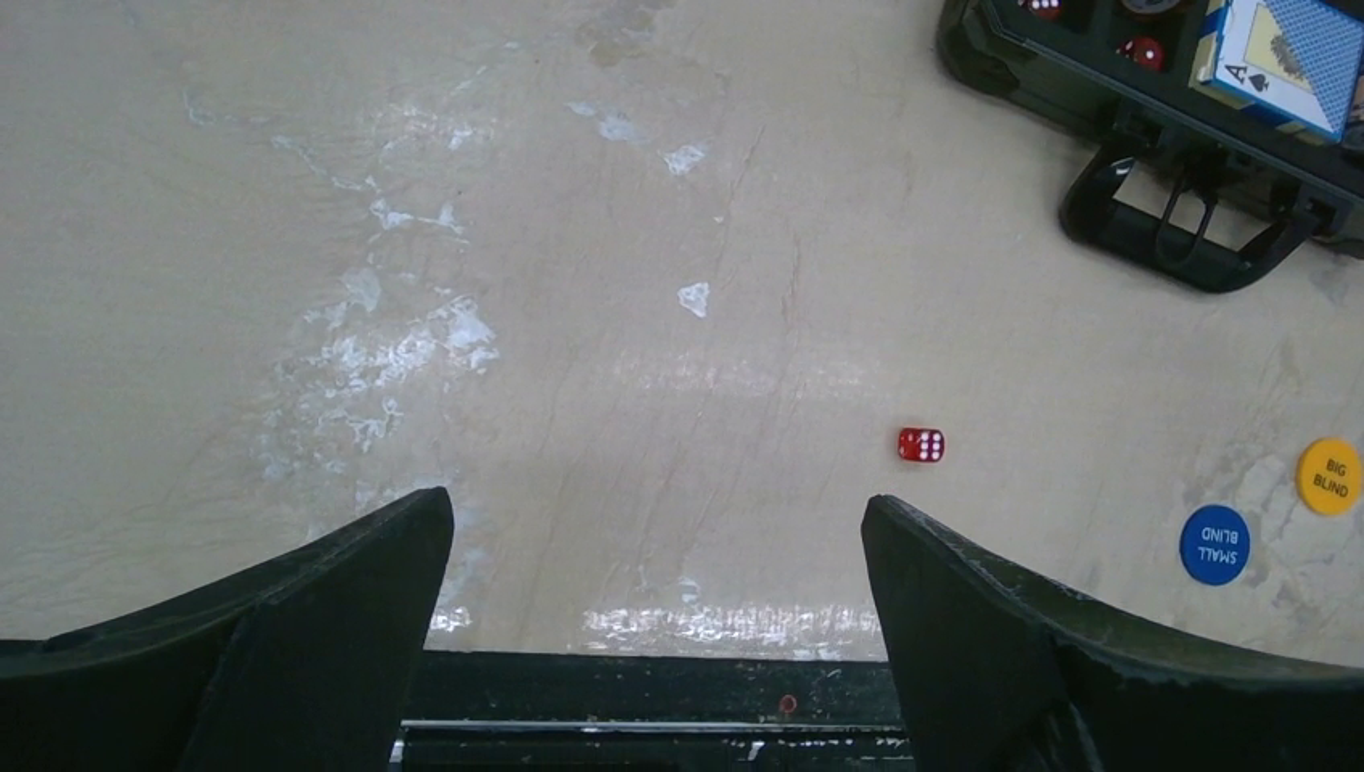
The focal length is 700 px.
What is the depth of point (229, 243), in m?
0.302
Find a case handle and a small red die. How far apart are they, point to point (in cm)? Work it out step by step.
Case handle: pixel (1105, 224), depth: about 37.9 cm
Small red die: pixel (920, 441), depth: about 36.2 cm
Difference across the image: about 16.0 cm
Depth difference = 37.9 - 36.2 = 1.7 cm
Total distance = sqrt(difference across the image^2 + depth difference^2) = sqrt(16.0^2 + 1.7^2) = 16.1 cm
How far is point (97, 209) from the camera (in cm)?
29.1
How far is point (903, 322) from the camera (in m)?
0.374
